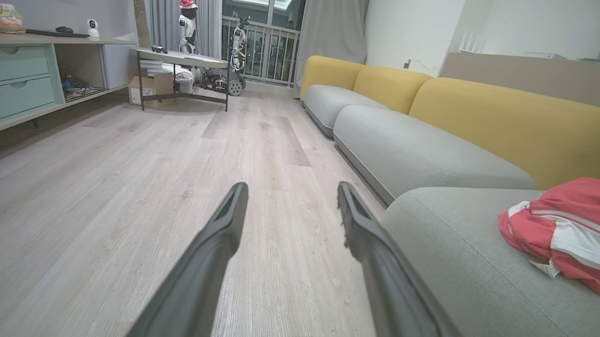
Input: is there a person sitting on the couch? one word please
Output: no
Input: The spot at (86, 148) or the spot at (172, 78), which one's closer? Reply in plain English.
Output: The spot at (86, 148) sits closer.
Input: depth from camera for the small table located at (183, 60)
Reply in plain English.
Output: Roughly 182 centimeters from the viewpoint.
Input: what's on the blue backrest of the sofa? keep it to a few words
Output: the backrest is yellow, not blue
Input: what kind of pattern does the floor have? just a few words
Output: light wood grain planks
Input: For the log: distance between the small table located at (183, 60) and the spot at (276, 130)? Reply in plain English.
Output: 93 centimeters
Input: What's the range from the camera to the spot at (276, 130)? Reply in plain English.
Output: 199 centimeters.
